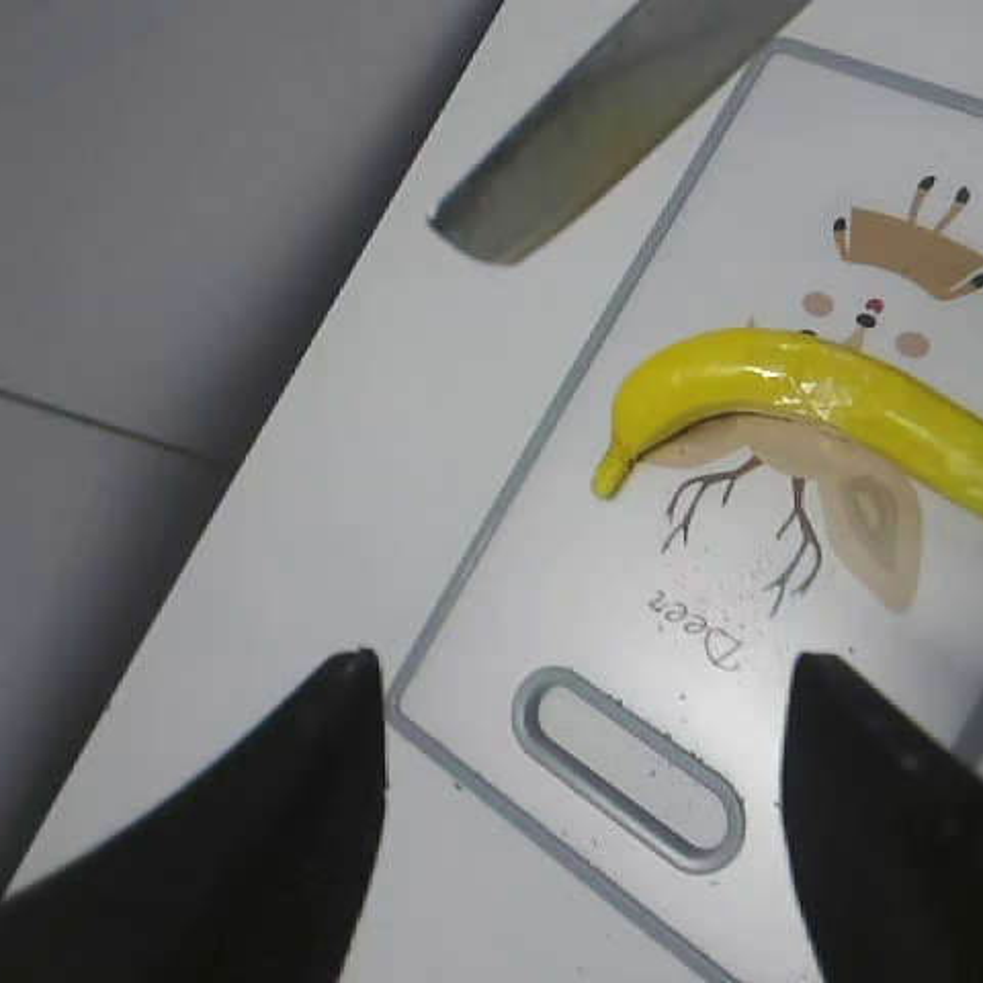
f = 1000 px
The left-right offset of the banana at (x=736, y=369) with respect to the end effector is 6.6cm right.
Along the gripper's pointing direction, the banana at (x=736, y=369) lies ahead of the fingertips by 29.1cm.
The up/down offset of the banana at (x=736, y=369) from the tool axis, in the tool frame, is 3.6cm down.
